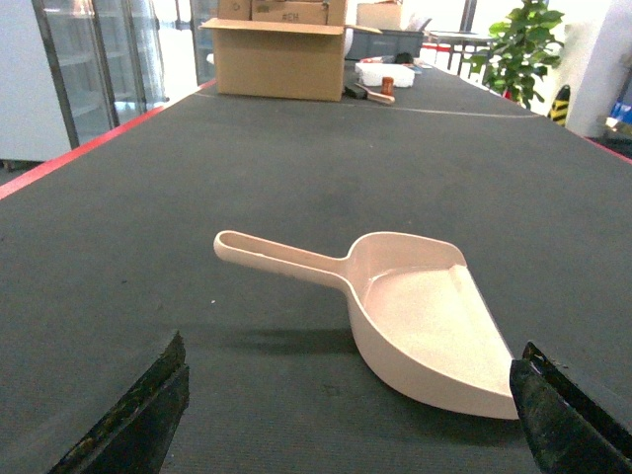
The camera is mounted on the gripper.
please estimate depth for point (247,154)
About 0.961 m from the camera.
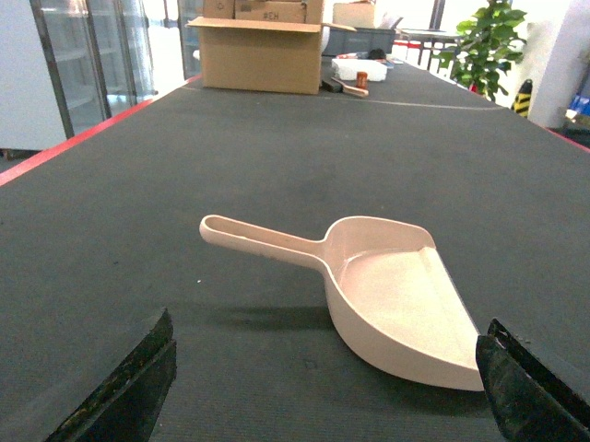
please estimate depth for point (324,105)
About 1.404 m from the camera.
